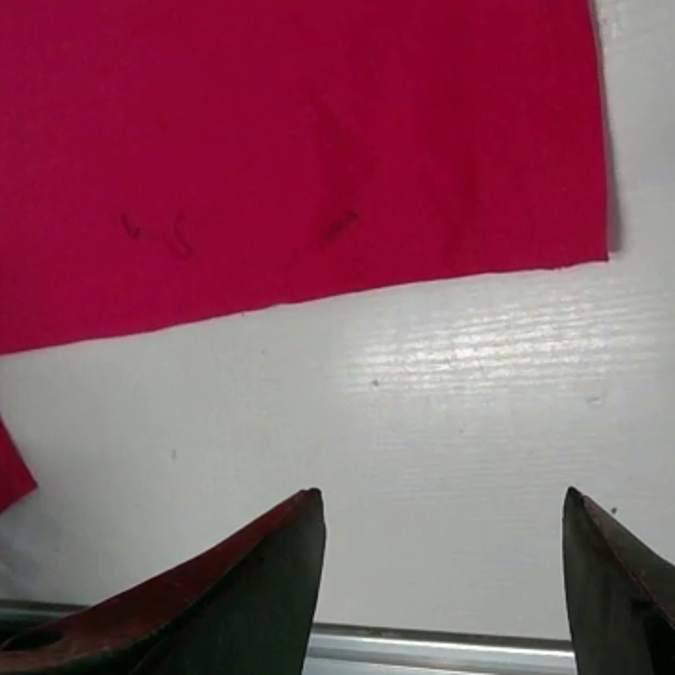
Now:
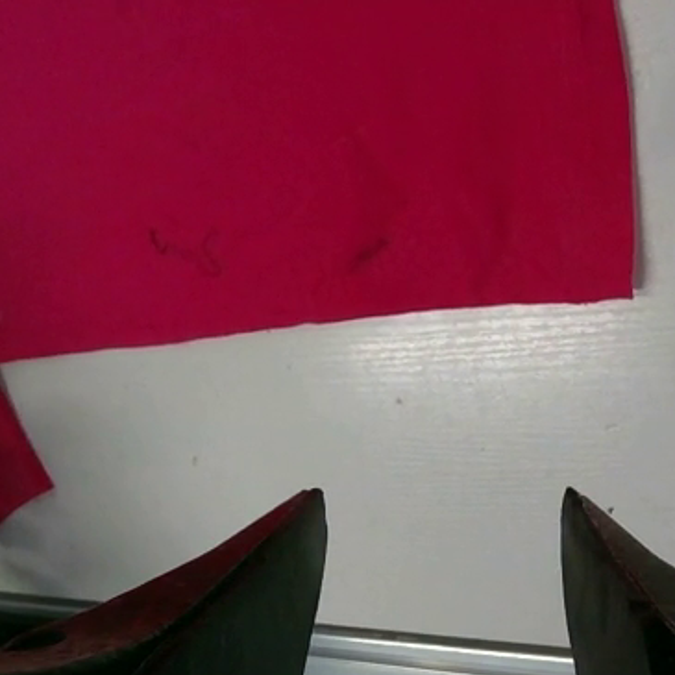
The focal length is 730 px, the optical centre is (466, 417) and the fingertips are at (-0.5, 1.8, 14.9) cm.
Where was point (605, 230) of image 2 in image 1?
[577, 190]
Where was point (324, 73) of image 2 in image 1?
[288, 43]
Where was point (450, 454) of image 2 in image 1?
[429, 436]
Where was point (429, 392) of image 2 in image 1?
[406, 372]
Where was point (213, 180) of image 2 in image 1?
[182, 159]
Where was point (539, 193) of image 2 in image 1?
[507, 155]
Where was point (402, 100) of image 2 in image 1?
[366, 68]
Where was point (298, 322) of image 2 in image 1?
[271, 303]
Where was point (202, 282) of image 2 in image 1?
[174, 265]
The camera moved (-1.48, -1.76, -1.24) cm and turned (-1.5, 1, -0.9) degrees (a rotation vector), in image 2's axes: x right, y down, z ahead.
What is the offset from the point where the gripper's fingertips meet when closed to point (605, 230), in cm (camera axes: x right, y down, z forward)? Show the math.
Match in image 1: (577, 190)
Lens distortion: small
Corrected for the turn = (577, 190) rotated by (1.5, -1, 0.9) degrees = (569, 171)
Parallax in y = 171 − 230 = -59 px
Pixels from centre = 171 − 417 = -246 px
Depth = (focal length × move down − pixels from centre × move ahead) / parallax = (730 × (-1.76) − (-246) × (-1.24)) / (-59) = (-1284.8 − 305.04) / (-59) = -1589.84 / (-59) = 26.9 cm
Right of the camera = (x − centre x) × depth / focal length = (605 − 466) × 26.9 / 730 = 5.1 cm
Down from the camera = (y − centre y) × depth / focal length = (230 − 417) × 26.9 / 730 = -6.9 cm
From the fingertips = (right, down, depth) − fingertips = (5.1, -6.9, 26.9) − (-0.5, 1.8, 14.9) = (5.6, -8.7, 12.0) cm
Between the fingers? no
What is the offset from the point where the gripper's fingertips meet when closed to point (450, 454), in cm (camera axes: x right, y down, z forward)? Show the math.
Match in image 1: (429, 436)
Lens distortion: small
Corrected for the turn = (429, 436) rotated by (1.5, -1, 0.9) degrees = (416, 416)
Parallax in y = 416 − 454 = -38 px
Pixels from centre = 416 − 417 = -1 px
Depth = (focal length × move down − pixels from centre × move ahead) / parallax = (730 × (-1.76) − (-1) × (-1.24)) / (-38) = (-1284.8 − 1.24) / (-38) = -1286.04 / (-38) = 33.8 cm
Right of the camera = (x − centre x) × depth / focal length = (450 − 466) × 33.8 / 730 = -0.7 cm
Down from the camera = (y − centre y) × depth / focal length = (454 − 417) × 33.8 / 730 = 1.7 cm
From the fingertips = (right, down, depth) − fingertips = (-0.7, 1.7, 33.8) − (-0.5, 1.8, 14.9) = (-0.2, -0.1, 18.9) cm
Between the fingers? no
